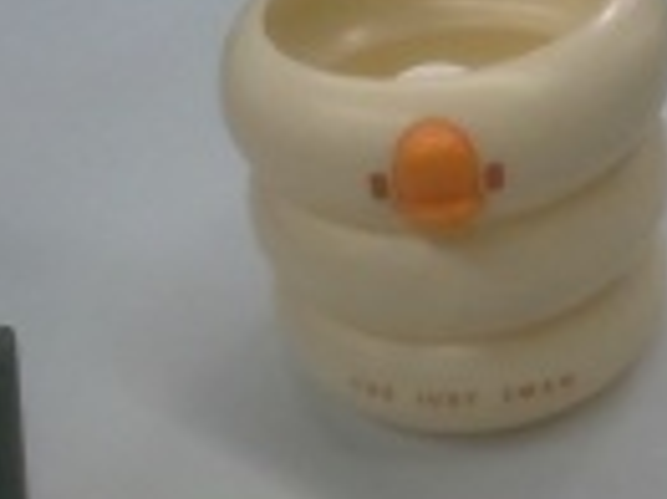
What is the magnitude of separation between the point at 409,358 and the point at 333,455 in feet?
0.129

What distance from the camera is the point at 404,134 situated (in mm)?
221

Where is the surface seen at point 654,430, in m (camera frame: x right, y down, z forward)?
(0.079, 0.045, 0.273)

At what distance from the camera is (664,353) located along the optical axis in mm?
293

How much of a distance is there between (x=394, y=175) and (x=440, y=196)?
0.39 inches

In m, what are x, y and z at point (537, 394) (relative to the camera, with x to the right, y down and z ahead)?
(0.048, 0.035, 0.263)

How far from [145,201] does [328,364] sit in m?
0.137

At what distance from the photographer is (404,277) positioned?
243 millimetres

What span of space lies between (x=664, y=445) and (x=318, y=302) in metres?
0.091

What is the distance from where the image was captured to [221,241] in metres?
0.362

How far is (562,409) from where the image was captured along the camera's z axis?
282mm

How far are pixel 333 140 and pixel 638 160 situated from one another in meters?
0.071

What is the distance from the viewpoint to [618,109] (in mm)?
230

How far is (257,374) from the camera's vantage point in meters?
0.309

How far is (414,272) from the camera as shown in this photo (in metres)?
0.241

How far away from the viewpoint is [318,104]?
0.230 m

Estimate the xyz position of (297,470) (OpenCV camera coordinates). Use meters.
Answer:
(-0.009, 0.057, 0.280)

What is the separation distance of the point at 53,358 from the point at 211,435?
0.207 feet

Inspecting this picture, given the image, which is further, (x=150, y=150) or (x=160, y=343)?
(x=150, y=150)
